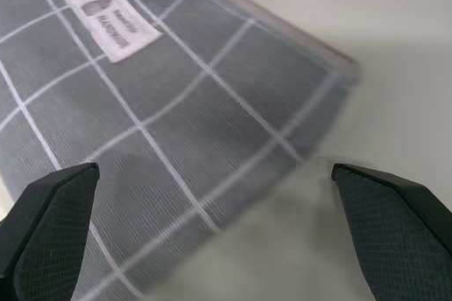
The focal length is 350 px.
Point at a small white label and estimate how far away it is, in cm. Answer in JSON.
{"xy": [115, 24], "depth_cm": 15.0}
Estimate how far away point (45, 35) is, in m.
0.154
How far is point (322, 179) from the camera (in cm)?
10.2
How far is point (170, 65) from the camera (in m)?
0.133
